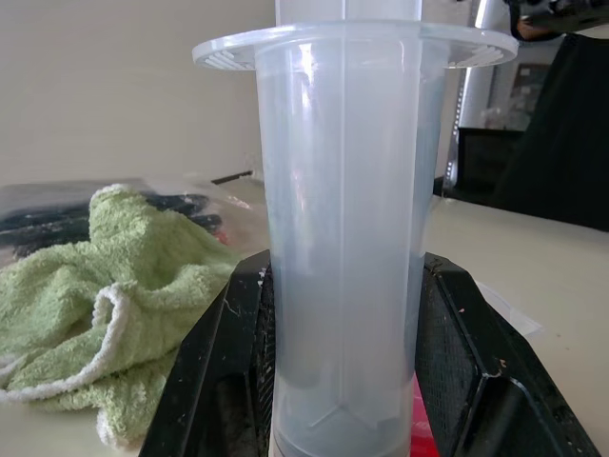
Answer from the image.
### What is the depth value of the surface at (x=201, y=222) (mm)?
Approx. 451 mm

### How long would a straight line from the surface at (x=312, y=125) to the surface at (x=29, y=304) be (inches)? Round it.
Approx. 14 in

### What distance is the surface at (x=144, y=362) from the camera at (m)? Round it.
Approx. 0.26 m

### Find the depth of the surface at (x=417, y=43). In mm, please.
Approx. 63 mm

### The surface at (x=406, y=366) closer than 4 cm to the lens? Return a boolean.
False

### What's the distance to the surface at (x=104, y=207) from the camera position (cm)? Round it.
Approx. 35 cm

